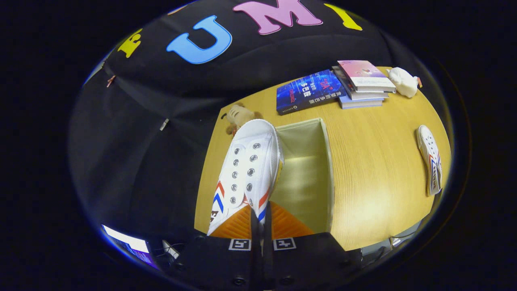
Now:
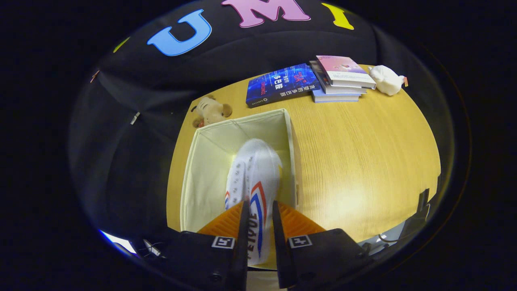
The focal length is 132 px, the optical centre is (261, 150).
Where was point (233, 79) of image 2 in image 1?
[260, 86]
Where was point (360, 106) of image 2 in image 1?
[384, 110]
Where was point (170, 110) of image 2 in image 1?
[199, 117]
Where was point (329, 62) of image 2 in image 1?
[351, 67]
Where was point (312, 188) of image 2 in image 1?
[342, 191]
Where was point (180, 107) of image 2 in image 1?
[209, 114]
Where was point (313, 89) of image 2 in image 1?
[340, 96]
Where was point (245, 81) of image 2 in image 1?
[273, 88]
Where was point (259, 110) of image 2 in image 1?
[290, 117]
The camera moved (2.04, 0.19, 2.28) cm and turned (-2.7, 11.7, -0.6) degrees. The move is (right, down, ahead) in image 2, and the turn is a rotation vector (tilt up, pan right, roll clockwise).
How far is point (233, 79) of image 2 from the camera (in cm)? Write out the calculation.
Same point in image 1: (260, 86)
Lens distortion: too large to triangulate
Estimated depth ~ 63.9 cm
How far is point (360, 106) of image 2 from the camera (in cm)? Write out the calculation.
Same point in image 1: (384, 110)
Lens distortion: too large to triangulate
Estimated depth ~ 33.3 cm
